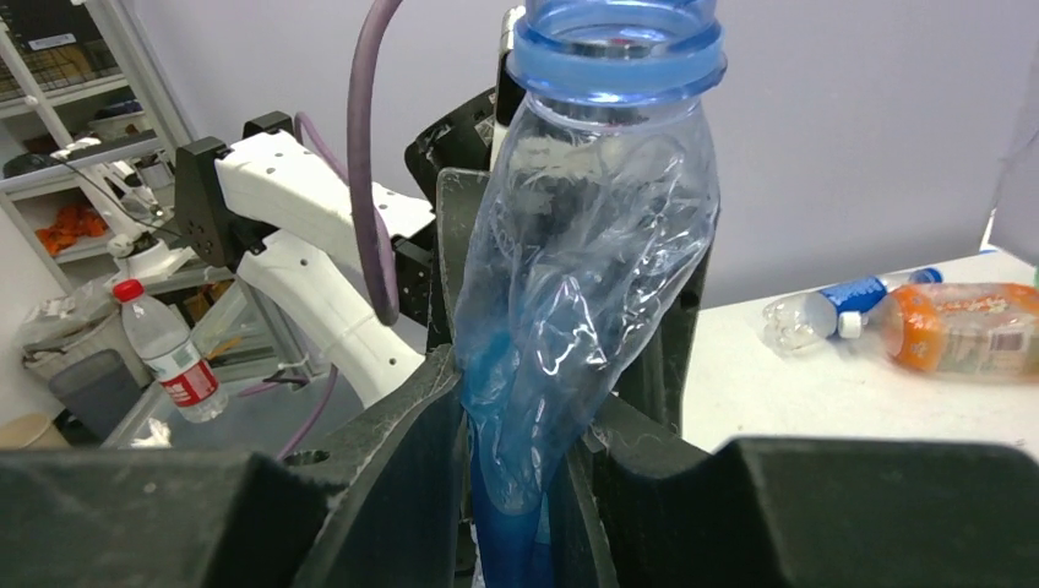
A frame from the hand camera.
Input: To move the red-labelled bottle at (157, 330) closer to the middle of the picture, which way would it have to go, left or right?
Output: Right
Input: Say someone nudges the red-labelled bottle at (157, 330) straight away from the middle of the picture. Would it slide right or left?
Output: Left
